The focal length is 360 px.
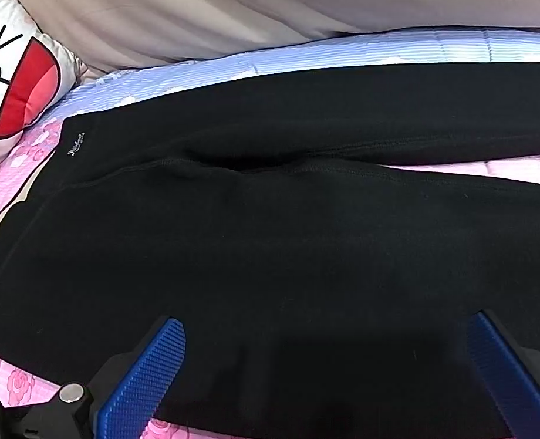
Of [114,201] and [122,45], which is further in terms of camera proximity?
[122,45]

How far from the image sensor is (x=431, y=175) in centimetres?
22.8

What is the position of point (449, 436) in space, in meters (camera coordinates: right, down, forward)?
(0.075, 0.098, 0.125)

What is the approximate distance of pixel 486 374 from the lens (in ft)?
0.284

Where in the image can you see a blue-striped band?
(385, 44)

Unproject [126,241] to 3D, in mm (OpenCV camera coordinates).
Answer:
(-106, 16, 251)

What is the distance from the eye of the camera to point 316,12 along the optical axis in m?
0.402

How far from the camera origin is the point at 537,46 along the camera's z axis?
34.2 cm

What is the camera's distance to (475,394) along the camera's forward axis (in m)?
0.132

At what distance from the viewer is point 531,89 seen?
27.1 centimetres

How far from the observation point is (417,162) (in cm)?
24.8

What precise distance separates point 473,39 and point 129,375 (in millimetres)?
502

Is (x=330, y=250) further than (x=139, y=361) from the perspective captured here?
Yes

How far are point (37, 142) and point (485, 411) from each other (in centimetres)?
64.1

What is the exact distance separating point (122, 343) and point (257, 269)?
0.098 meters

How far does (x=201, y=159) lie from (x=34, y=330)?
192 mm

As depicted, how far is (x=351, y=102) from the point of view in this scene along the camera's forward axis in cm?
30.7
